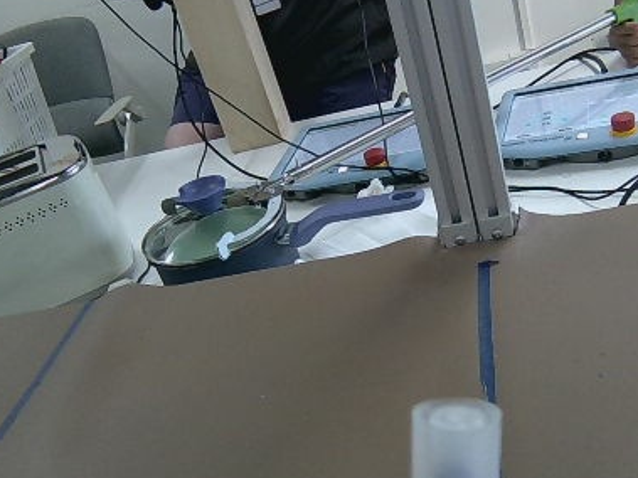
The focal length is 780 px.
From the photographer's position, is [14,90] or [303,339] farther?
[14,90]

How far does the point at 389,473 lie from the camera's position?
0.475 m

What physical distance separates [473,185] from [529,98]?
20.45 inches

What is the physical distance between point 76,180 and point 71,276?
118mm

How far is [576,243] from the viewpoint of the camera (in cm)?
62.7

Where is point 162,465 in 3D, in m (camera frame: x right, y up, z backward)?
(-0.109, -0.159, -0.550)

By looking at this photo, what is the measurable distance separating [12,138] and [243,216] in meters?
0.690

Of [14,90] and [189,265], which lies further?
[14,90]

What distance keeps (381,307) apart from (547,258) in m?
0.142

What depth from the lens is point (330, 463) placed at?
0.498 m

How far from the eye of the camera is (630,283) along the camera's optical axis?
0.561 m

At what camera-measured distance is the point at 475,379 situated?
525 mm

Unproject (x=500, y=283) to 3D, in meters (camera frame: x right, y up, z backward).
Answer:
(0.145, -0.035, -0.611)

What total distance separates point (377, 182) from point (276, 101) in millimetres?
368

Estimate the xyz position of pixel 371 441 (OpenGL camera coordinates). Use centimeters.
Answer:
(3.4, -13.3, -50.5)

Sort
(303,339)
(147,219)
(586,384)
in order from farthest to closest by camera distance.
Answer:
(147,219) → (303,339) → (586,384)

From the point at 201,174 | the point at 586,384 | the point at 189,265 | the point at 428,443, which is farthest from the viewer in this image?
the point at 201,174

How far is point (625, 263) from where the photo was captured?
23.04 inches

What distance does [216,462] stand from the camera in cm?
53.5

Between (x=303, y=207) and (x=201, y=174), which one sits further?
(x=201, y=174)

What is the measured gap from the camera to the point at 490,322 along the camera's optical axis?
57.3cm

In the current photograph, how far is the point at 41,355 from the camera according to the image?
738 mm

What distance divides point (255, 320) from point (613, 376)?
1.019ft
